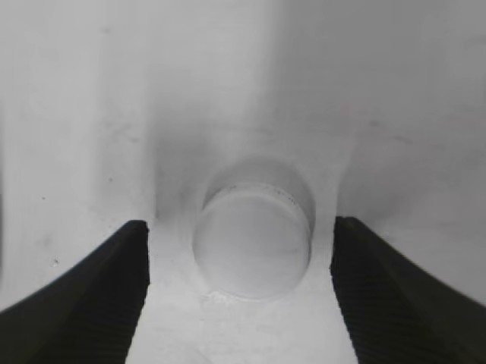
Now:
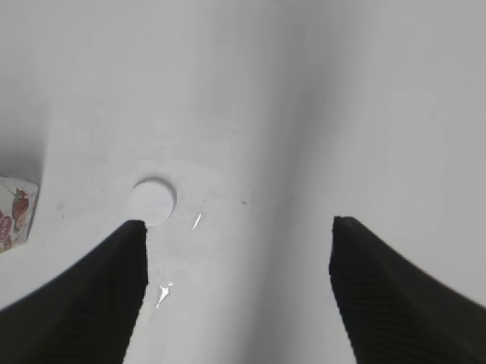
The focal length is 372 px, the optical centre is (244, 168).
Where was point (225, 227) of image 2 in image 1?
hidden
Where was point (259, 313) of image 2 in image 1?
out of view
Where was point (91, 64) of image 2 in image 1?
out of view
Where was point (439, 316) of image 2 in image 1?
on the gripper
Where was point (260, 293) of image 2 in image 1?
out of view
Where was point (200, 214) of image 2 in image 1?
hidden
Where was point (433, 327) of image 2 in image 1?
on the gripper
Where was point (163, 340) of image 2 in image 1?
out of view
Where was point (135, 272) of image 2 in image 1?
on the gripper
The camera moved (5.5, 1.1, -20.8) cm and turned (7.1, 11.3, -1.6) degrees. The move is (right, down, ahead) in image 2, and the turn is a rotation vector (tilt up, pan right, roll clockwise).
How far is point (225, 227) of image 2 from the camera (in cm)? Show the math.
Match in image 1: hidden, so can't triangulate
Estimated depth ≈ 34.1 cm
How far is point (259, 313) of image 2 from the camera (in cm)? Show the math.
Match in image 1: out of view, so can't triangulate
Estimated depth ≈ 35.3 cm
